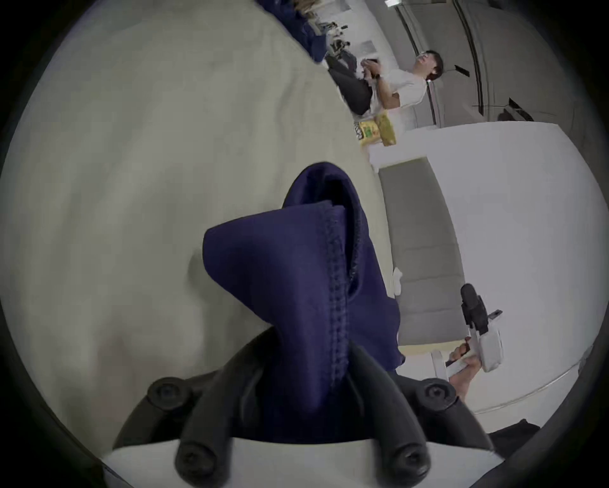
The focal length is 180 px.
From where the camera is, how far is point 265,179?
0.163 metres

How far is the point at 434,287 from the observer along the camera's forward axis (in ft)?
2.321

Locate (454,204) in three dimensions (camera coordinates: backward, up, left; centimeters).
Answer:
(-82.1, 24.0, -89.8)

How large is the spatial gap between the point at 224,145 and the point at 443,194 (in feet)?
4.007

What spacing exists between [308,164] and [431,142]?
152.2 cm

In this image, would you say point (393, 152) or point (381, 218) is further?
point (393, 152)

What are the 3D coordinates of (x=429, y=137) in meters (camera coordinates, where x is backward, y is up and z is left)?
(-1.117, 0.913, -1.067)

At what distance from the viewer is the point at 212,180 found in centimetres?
11.4

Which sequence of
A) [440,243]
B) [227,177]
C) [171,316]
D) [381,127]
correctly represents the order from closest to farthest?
[171,316]
[227,177]
[381,127]
[440,243]

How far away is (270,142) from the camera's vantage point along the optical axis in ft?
0.581

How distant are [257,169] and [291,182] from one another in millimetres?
55

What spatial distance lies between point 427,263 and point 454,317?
11.90 inches

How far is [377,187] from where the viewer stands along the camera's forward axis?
3.149 feet

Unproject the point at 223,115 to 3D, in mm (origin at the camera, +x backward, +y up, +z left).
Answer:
(-123, 114, 72)

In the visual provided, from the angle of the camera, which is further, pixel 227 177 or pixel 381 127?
pixel 381 127

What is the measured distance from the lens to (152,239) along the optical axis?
0.248 feet

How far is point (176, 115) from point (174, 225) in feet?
0.272

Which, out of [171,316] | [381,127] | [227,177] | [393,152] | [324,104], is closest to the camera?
[171,316]

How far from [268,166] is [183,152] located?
3.51 inches

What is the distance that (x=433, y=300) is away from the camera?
0.687 m

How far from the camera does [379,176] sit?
1.110 metres

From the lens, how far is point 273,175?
17.4 centimetres

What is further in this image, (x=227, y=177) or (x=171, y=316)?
(x=227, y=177)
